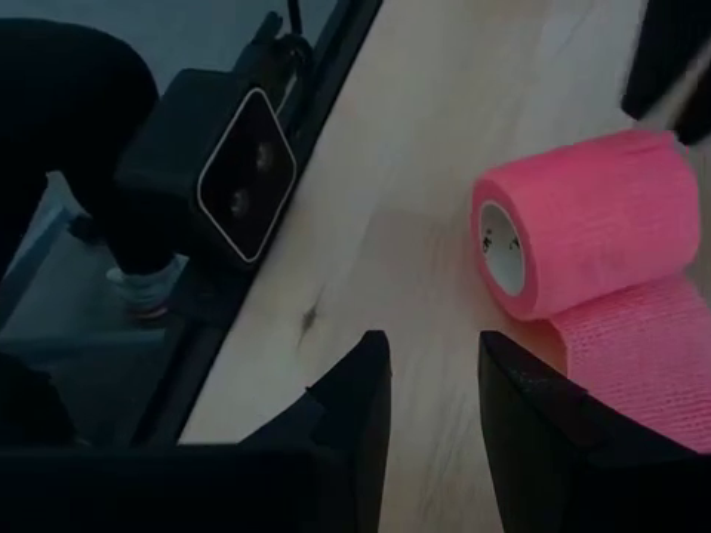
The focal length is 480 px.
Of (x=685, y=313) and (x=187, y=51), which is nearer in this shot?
(x=685, y=313)

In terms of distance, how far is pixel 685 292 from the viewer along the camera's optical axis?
140 millimetres

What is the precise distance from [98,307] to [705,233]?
108.8cm

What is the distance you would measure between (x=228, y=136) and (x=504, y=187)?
0.247 ft

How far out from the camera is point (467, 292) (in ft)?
0.523

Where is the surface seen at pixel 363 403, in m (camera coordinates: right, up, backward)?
(0.001, -0.020, -0.071)

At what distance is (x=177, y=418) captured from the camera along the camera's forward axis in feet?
0.490

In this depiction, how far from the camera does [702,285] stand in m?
0.152

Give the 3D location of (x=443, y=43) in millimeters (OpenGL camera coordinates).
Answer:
(39, 99, -211)

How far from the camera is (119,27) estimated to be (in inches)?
55.49

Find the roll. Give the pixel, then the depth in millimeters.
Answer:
(585,222), 120 millimeters

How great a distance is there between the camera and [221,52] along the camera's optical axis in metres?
1.320

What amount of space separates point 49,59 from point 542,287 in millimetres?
524

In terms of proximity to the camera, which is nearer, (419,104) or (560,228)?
(560,228)

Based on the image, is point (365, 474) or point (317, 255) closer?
point (365, 474)

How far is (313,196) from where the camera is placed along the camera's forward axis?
18.2 cm

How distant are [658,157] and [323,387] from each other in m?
0.110

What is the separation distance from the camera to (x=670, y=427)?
0.131 m
